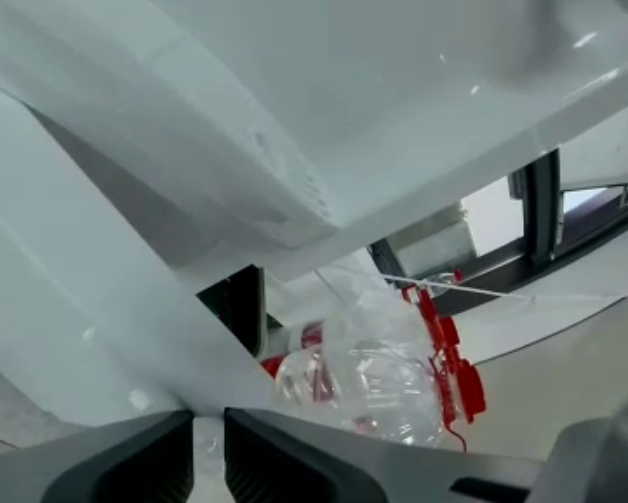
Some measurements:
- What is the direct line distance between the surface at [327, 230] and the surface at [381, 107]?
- Around 6.9 centimeters
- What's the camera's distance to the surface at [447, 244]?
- Around 121.4 centimeters
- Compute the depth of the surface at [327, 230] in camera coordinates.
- Around 14.4 centimeters
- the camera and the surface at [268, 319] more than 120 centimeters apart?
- No
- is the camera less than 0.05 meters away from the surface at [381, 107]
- No
